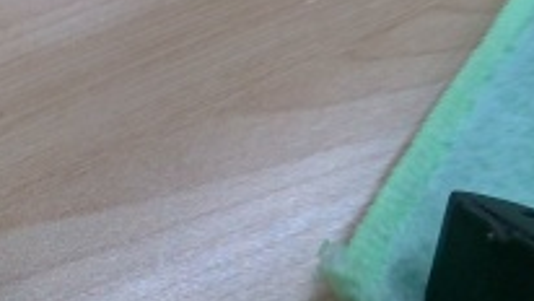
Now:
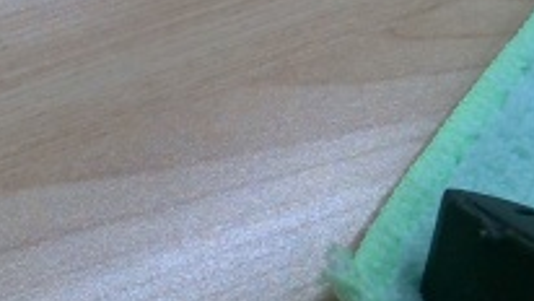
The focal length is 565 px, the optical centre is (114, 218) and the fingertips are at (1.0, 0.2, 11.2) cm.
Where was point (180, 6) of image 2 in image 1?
[151, 46]
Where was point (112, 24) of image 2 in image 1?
[89, 68]
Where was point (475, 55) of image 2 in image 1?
[433, 71]
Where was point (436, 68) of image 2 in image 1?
[395, 87]
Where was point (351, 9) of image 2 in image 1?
[312, 35]
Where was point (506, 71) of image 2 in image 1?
[472, 80]
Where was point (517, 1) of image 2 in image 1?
[473, 14]
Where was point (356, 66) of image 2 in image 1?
[317, 90]
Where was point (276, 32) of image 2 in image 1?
[241, 64]
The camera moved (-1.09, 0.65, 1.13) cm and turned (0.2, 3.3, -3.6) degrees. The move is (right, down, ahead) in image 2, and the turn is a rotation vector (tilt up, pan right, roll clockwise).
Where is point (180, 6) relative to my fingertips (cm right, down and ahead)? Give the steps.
Match in image 1: (151, 46)
Lens distortion: small
Without the rotation = (151, 46) rotated by (-0.2, -3.3, 3.6) degrees = (129, 50)
Disparity in x = 129 - 180 = -51 px
Pixels from centre = 129 - 114 = 15 px
Depth = (focal length * move right - pixels from centre * move ahead) / disparity = (565 * (-1.09) - 15 * 1.13) / (-51) = (-615.85 - 16.95) / (-51) = -632.8 / (-51) = 12.4 cm
Right of the camera = (x - centre x) * depth / focal length = (180 - 114) * 12.4 / 565 = 1.4 cm
Down from the camera = (y - centre y) * depth / focal length = (6 - 218) * 12.4 / 565 = -4.7 cm
Offset = (right, down, depth) - fingertips = (1.4, -4.7, 12.4) - (1.0, 0.2, 11.2) = (0.4, -4.9, 1.2) cm
Is that point where the fingertips would close? no
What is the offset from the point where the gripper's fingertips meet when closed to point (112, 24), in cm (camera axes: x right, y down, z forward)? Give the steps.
Match in image 1: (89, 68)
Lens distortion: small
Without the rotation = (89, 68) rotated by (-0.2, -3.3, 3.6) degrees = (66, 67)
Disparity in x = 66 - 112 = -46 px
Pixels from centre = 66 - 114 = -48 px
Depth = (focal length * move right - pixels from centre * move ahead) / disparity = (565 * (-1.09) - (-48) * 1.13) / (-46) = (-615.85 - (-54.24)) / (-46) = -561.61 / (-46) = 12.2 cm
Right of the camera = (x - centre x) * depth / focal length = (112 - 114) * 12.2 / 565 = 0.0 cm
Down from the camera = (y - centre y) * depth / focal length = (24 - 218) * 12.2 / 565 = -4.2 cm
Offset = (right, down, depth) - fingertips = (0.0, -4.2, 12.2) - (1.0, 0.2, 11.2) = (-1.0, -4.4, 1.0) cm
Is that point where the fingertips would close? no
